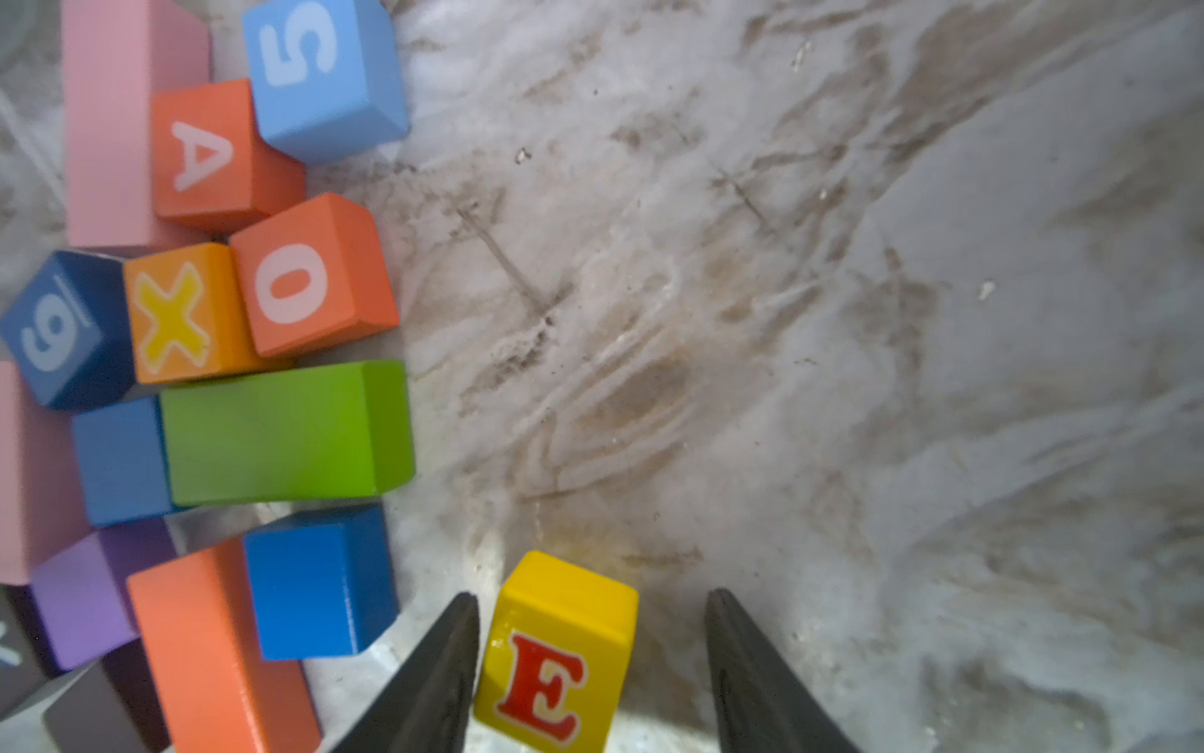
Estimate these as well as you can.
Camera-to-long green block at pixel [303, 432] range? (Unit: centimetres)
9.8

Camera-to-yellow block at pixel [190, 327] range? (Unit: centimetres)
9.9

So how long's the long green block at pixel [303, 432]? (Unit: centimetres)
6.1

